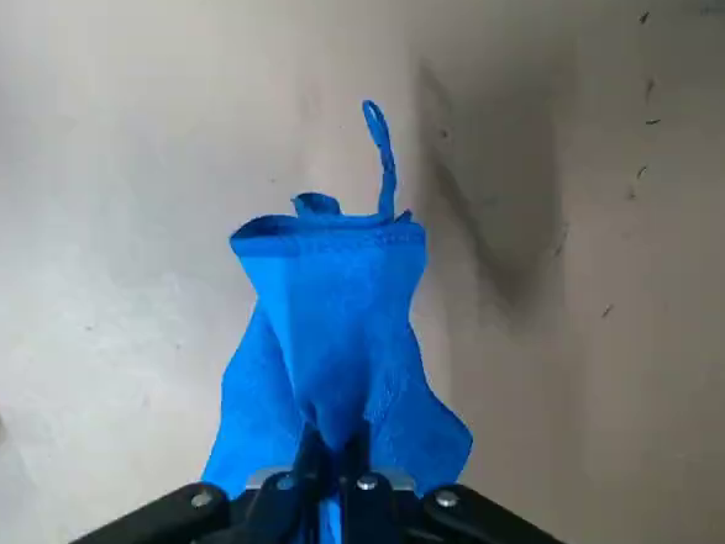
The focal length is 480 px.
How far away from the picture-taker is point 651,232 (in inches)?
11.39

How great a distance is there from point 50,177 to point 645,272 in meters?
0.37

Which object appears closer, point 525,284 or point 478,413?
point 525,284

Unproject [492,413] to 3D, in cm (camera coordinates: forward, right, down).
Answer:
(32.9, 9.0, 9.8)

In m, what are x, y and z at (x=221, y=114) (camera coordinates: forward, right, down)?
(0.272, -0.080, -0.090)

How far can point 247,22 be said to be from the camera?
258mm

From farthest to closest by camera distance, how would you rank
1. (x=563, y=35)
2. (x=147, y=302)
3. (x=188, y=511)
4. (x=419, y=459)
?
(x=147, y=302) > (x=563, y=35) > (x=419, y=459) > (x=188, y=511)

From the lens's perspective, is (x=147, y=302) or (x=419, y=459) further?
(x=147, y=302)

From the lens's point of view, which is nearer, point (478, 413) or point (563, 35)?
point (563, 35)

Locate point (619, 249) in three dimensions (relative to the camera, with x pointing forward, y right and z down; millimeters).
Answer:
(293, 159, -14)

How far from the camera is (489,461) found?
34.1 cm

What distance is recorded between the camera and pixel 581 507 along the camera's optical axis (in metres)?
0.35

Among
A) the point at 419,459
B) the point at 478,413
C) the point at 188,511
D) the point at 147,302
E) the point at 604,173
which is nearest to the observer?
the point at 188,511

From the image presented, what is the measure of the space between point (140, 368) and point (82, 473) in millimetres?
101

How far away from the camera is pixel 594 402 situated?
0.33 meters

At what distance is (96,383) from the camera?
1.061ft

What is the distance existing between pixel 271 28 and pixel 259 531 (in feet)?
0.82

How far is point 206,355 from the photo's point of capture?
317mm

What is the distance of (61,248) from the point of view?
29.6 centimetres

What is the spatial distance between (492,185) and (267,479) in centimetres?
22.3

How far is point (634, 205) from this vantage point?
0.28 m

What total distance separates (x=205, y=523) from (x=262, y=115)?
8.90 inches

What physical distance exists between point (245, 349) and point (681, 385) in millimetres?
310
